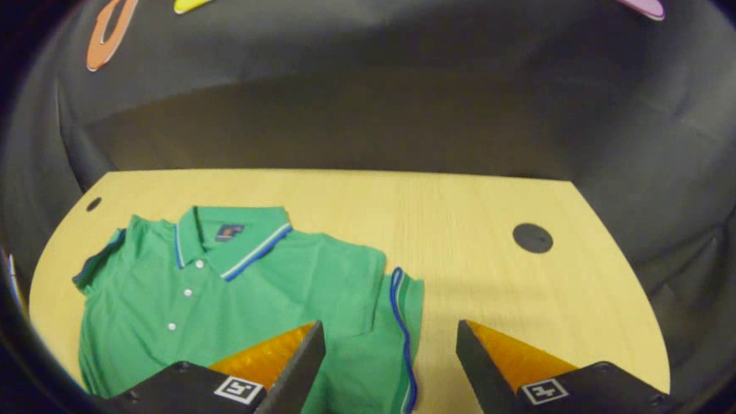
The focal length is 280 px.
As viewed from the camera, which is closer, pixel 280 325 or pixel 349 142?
pixel 280 325

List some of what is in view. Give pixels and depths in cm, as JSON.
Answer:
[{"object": "wooden desk", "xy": [494, 284], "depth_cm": 24.4}]

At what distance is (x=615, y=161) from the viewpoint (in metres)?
0.295

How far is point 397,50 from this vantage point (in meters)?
0.252

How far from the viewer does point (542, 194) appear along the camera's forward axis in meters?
0.353

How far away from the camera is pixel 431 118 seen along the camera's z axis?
12.76 inches

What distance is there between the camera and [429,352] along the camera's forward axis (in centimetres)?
19.3

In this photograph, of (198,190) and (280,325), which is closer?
(280,325)

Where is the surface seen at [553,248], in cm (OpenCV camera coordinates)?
(22.7, 5.9, 27.0)

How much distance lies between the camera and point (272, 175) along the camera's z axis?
1.379 feet

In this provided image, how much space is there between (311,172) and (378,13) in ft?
0.933

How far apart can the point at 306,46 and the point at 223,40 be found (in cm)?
13.0

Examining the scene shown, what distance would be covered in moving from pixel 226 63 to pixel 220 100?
6.6 centimetres

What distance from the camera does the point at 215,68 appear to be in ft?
0.924

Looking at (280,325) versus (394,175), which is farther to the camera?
(394,175)

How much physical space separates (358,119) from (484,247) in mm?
242

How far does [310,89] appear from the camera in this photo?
0.305m

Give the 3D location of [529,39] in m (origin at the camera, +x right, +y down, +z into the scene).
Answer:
(0.177, -0.220, 0.205)
